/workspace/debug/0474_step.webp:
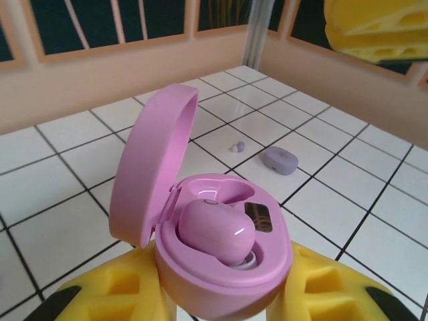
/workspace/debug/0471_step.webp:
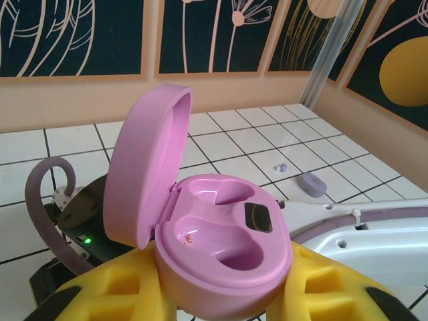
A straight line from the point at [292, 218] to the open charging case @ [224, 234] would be 0.144 meters long.
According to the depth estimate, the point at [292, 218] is 0.207 meters from the camera.
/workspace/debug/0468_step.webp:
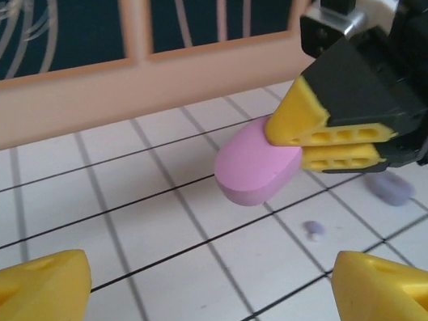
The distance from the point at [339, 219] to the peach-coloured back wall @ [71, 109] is 0.451 meters.
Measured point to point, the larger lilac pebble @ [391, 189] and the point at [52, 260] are 0.463 meters apart.
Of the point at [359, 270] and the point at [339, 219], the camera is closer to the point at [359, 270].
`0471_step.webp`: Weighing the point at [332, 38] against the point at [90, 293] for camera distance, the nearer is the point at [90, 293].
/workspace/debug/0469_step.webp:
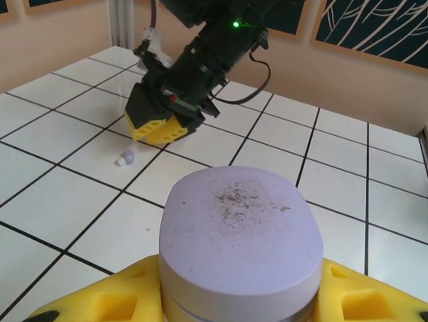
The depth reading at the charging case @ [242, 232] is 0.071 meters.
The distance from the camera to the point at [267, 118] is 0.588 meters.
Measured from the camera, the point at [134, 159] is 0.450 meters away.
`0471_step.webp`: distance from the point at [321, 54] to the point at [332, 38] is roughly 0.052 meters
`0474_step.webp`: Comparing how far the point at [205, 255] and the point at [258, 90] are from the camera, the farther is the point at [258, 90].
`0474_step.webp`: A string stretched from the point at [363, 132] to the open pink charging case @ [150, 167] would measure 0.645 meters.
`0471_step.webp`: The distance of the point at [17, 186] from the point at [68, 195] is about 0.231 meters.
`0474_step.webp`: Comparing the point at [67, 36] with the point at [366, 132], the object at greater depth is the point at [366, 132].
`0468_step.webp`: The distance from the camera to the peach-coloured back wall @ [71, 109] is 0.529 meters.
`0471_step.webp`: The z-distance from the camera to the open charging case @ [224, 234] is 0.078 meters.
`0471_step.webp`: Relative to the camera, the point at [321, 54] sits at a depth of 0.872 meters.
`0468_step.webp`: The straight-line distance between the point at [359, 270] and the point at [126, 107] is 0.553 meters.
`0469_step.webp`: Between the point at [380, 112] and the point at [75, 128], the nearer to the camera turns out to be the point at [75, 128].
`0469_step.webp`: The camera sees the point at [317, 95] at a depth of 0.703 meters.
